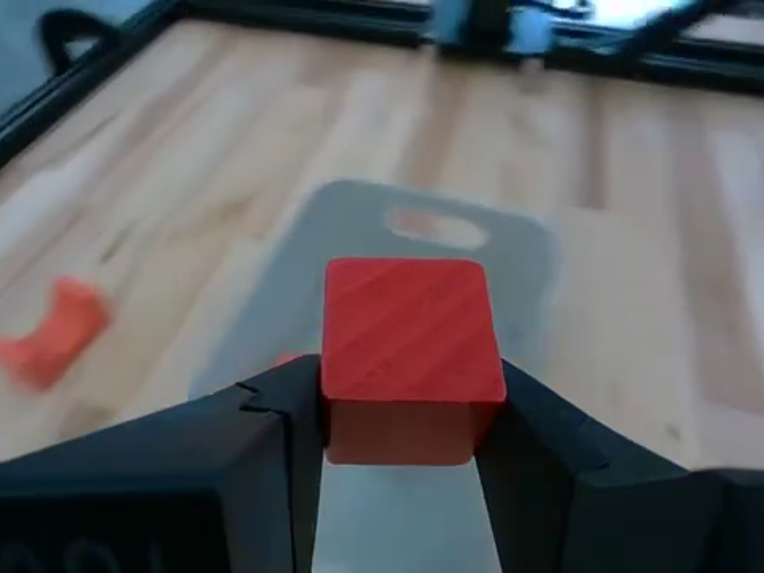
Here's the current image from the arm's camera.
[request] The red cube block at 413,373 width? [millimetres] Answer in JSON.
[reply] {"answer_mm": 30}
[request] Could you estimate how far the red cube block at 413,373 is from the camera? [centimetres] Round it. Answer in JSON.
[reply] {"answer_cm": 9}
